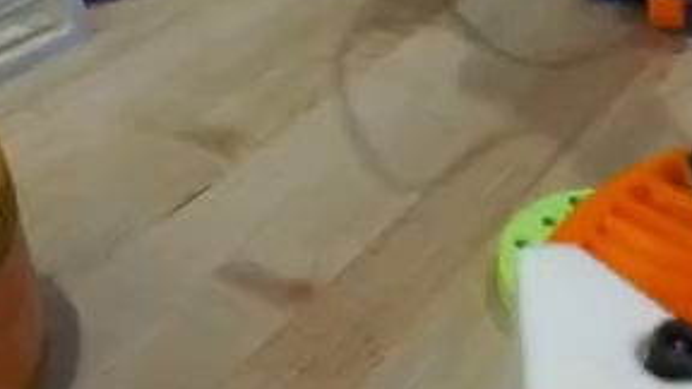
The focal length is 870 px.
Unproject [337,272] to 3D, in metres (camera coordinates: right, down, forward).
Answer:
(-0.003, 0.034, 0.398)

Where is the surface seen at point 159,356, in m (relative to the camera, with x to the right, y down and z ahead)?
(-0.073, 0.064, 0.370)

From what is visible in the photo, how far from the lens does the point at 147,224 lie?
43.1 cm

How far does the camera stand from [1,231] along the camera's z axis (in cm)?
30.3

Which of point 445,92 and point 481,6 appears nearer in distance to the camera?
point 445,92

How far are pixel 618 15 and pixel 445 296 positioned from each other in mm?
270

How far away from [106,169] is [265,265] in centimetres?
11.3

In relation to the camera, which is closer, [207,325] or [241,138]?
[207,325]

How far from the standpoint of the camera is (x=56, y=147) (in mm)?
481

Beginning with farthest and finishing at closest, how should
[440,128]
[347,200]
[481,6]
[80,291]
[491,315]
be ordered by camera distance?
1. [481,6]
2. [440,128]
3. [347,200]
4. [80,291]
5. [491,315]

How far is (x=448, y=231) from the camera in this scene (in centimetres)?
41.2

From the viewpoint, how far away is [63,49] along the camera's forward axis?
0.552 meters

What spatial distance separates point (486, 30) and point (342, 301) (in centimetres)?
23.7

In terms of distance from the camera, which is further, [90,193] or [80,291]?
[90,193]

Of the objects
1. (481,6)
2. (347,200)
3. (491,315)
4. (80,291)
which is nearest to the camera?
(491,315)

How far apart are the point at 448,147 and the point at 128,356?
0.187 meters

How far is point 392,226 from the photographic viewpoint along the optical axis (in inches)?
16.38

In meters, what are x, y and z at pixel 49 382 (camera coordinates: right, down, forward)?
(-0.113, 0.073, 0.366)

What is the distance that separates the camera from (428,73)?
512 millimetres

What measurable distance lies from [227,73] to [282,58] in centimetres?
3.4

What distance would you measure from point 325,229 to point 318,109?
0.321 ft

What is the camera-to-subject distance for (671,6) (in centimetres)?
50.6

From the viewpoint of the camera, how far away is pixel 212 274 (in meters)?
0.403
